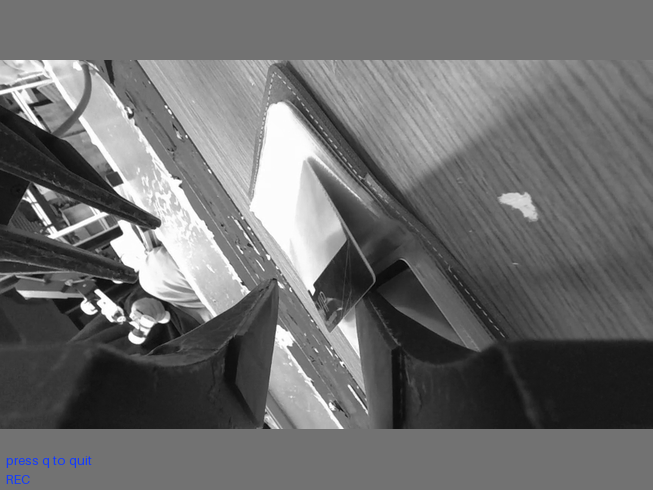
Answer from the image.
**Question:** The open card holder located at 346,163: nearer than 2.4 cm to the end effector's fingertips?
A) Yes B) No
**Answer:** B

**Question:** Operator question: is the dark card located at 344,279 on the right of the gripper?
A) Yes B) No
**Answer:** A

